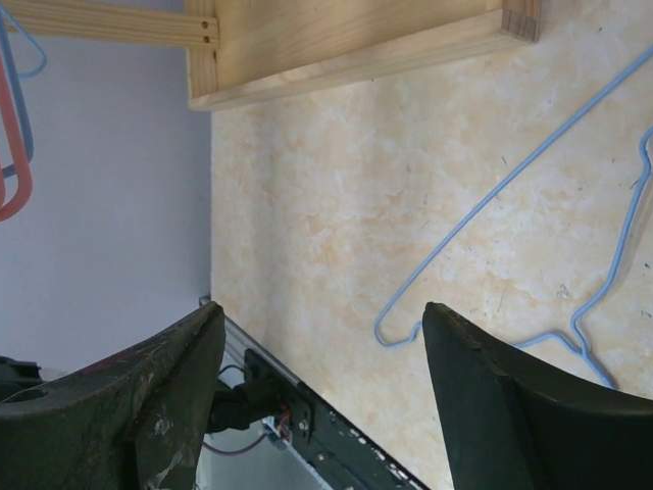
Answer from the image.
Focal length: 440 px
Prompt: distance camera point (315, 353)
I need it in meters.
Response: About 0.625 m.

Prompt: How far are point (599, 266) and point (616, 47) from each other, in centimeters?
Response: About 15.3 cm.

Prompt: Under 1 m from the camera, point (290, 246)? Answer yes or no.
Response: Yes.

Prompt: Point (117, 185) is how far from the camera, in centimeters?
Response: About 78.0 cm.

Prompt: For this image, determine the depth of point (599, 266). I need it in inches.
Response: About 12.5 in.

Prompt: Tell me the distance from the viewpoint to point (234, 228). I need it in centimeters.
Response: About 77.8 cm.

